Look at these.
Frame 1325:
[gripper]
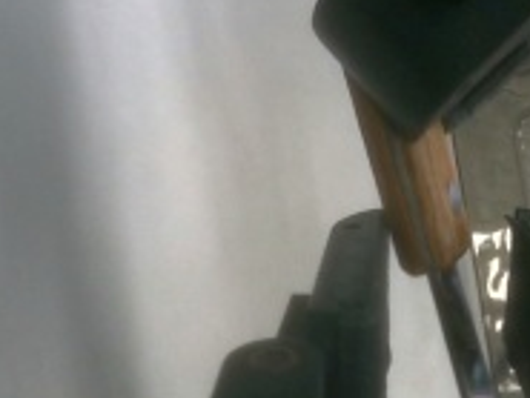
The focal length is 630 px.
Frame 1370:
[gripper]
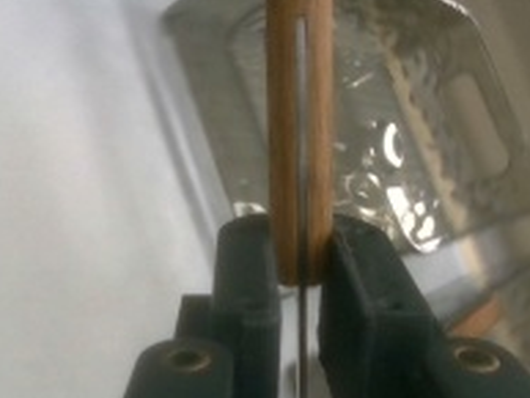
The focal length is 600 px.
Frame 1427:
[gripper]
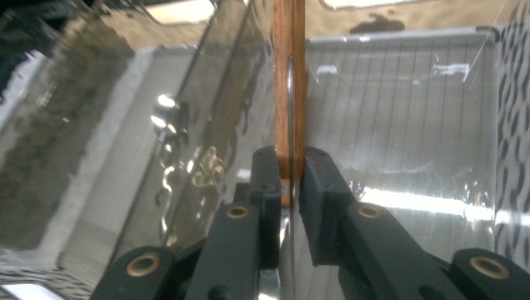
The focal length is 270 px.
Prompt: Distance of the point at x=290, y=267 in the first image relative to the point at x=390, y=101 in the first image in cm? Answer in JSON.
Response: {"result_cm": 11.0}

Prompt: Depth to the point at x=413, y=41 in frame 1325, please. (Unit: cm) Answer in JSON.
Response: {"result_cm": 6.5}

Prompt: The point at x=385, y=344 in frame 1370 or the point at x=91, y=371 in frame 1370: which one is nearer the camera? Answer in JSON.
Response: {"result": "point at x=385, y=344 in frame 1370"}

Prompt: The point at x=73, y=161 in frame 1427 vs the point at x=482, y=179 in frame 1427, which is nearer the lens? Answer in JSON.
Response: {"result": "point at x=482, y=179 in frame 1427"}

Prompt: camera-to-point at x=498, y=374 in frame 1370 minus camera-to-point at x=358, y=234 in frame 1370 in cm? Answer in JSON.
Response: {"result_cm": -2.9}

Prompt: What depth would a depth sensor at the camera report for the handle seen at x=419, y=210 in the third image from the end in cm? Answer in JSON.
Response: {"result_cm": 7.6}

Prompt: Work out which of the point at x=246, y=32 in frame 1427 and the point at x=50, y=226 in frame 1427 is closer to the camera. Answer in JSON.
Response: {"result": "point at x=246, y=32 in frame 1427"}

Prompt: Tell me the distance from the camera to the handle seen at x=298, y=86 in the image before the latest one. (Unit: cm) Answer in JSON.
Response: {"result_cm": 8.8}

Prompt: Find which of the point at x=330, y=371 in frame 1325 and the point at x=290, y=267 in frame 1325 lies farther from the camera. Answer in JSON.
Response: {"result": "point at x=290, y=267 in frame 1325"}

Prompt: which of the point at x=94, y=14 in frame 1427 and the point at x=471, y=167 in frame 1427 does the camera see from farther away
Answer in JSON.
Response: {"result": "point at x=94, y=14 in frame 1427"}

